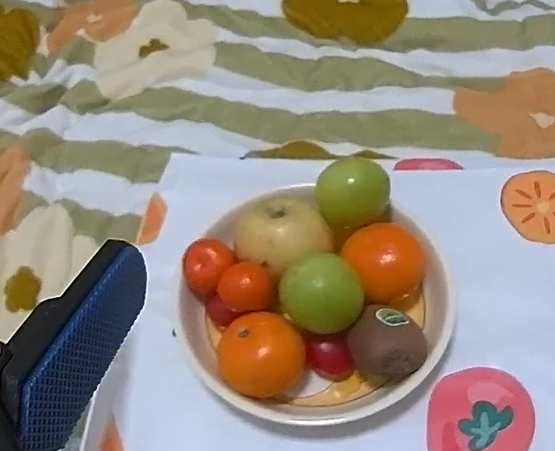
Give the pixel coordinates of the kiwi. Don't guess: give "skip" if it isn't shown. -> [387, 342]
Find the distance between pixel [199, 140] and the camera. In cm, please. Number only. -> 79.1
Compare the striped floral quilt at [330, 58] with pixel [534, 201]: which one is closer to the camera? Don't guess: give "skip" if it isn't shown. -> pixel [534, 201]
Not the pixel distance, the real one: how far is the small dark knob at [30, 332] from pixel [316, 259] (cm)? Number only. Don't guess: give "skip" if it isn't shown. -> skip
